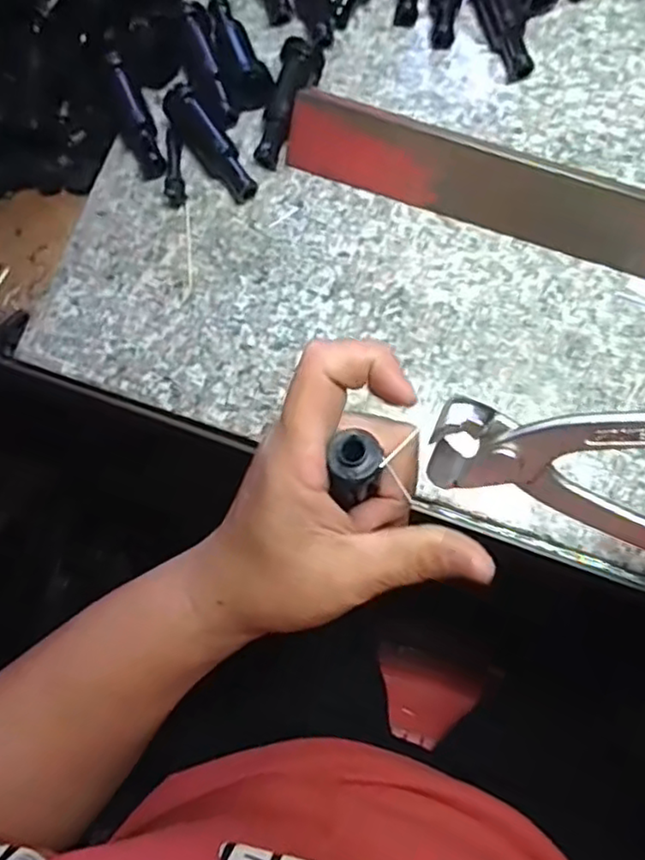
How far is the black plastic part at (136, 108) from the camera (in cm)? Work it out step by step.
Opposite edges: (106, 55), (160, 177)
Actual size ≈ 7.2 cm
Apparent size = √((160 − 106)² + (177 − 55)²) = 133 px
Focal length ≈ 670 px
Distance from the camera = focal length × actual size / apparent size = 670 × 7.2 / 133 = 36.3 cm
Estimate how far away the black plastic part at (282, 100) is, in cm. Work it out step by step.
Opposite edges: (307, 41), (271, 170)
Actual size ≈ 7.3 cm
Apparent size = √((307 − 271)² + (170 − 41)²) = 134 px
Distance from the camera = focal length × actual size / apparent size = 670 × 7.3 / 134 = 36.5 cm
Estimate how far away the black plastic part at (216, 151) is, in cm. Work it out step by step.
Opposite edges: (166, 92), (252, 198)
Actual size ≈ 7.2 cm
Apparent size = √((252 − 166)² + (198 − 92)²) = 136 px
Distance from the camera = focal length × actual size / apparent size = 670 × 7.2 / 136 = 35.5 cm
